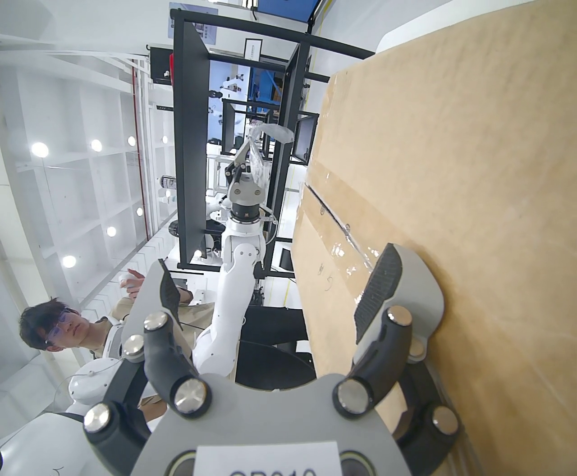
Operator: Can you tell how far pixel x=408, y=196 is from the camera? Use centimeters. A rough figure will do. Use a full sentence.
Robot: The range from the camera to pixel x=408, y=196 is 11 cm.
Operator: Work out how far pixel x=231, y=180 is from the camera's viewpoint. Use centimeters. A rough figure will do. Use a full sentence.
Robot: Pixel x=231, y=180 lies at roughly 41 cm from the camera.
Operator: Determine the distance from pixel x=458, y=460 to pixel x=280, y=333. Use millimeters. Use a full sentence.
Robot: The actual distance between pixel x=458, y=460 and pixel x=280, y=333 is close to 928 mm.
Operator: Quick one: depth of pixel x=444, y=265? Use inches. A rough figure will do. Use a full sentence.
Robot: The distance between the lens and pixel x=444, y=265 is 3 in.
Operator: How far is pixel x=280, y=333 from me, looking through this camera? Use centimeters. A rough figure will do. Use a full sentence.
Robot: From the viewpoint of this photo, pixel x=280, y=333 is 93 cm away.
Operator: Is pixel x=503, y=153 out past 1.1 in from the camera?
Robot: yes
